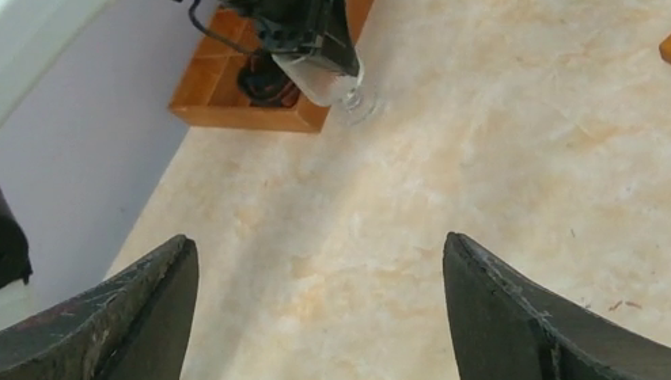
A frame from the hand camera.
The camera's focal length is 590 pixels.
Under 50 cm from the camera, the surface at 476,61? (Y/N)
N
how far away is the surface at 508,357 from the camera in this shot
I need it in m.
roughly 0.097 m
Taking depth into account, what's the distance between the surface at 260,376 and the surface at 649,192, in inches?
roughly 15.7 in
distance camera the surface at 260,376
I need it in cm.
roughly 60.1 cm
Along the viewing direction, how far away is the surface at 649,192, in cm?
roughly 46.3 cm
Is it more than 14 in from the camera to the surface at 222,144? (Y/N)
Y
